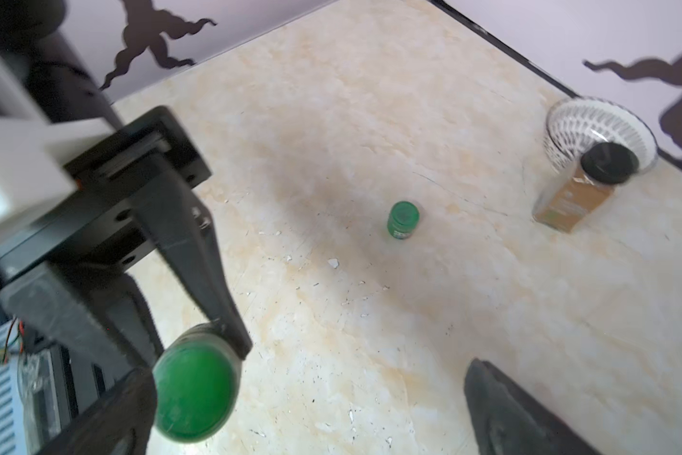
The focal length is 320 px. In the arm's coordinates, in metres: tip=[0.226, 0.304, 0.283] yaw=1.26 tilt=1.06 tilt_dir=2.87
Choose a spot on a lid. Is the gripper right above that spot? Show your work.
Lid: at (609, 160)
Where the gripper would land: (325, 419)
Offset right in the picture ~ 0.282 m
Offset up in the picture ~ 0.198 m
Picture right, in the arm's axes = (cos(yaw), sin(yaw)) = (cos(1.26), sin(1.26)) = (0.306, 0.952)
Picture up, in the arm's axes = (-sin(yaw), cos(yaw)) = (-0.952, 0.306)
Move = offset right * picture right + offset up * picture up = 0.282 * (0.306, 0.952) + 0.198 * (-0.952, 0.306) = (-0.102, 0.329) m
New position = tip + move = (0.226, 0.304) + (-0.102, 0.329) = (0.124, 0.633) m
Distance to move = sqrt((-0.102)**2 + 0.329**2) = 0.344 m
Lined up (within 0.02 m)? 0.344 >= 0.02, so no
